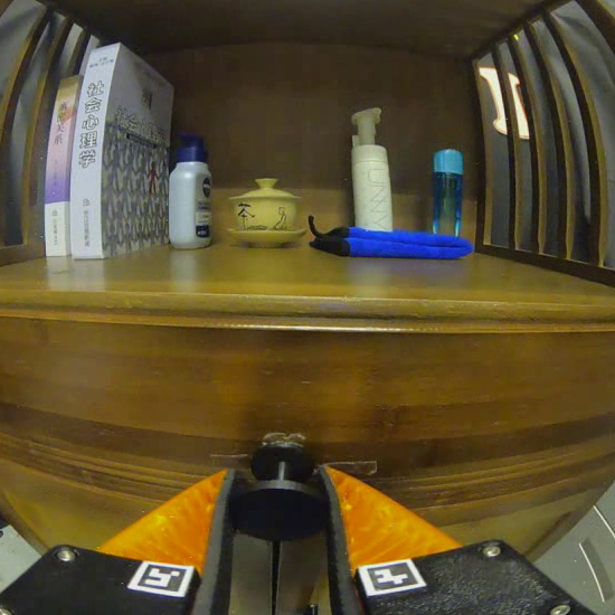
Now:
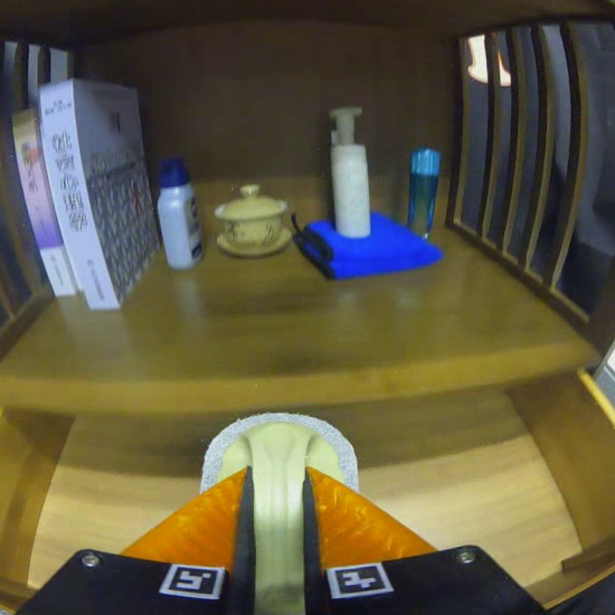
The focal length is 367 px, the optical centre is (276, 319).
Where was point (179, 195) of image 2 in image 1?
[193, 168]
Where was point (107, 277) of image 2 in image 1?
[99, 221]
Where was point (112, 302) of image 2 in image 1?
[97, 250]
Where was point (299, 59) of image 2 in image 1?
[326, 80]
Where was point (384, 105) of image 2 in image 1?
[404, 129]
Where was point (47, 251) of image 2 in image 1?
[51, 205]
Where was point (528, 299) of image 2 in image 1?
[575, 280]
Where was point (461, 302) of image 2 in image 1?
[498, 274]
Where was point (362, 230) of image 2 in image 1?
[384, 227]
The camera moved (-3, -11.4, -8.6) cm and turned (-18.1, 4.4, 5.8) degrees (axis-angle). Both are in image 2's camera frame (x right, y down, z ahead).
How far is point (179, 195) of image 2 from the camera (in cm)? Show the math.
Same point in image 1: (193, 168)
Lens distortion: too large to triangulate
Depth ≈ 34.3 cm
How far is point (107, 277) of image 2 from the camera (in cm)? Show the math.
Same point in image 1: (99, 221)
Lens distortion: too large to triangulate
Depth ≈ 31.0 cm
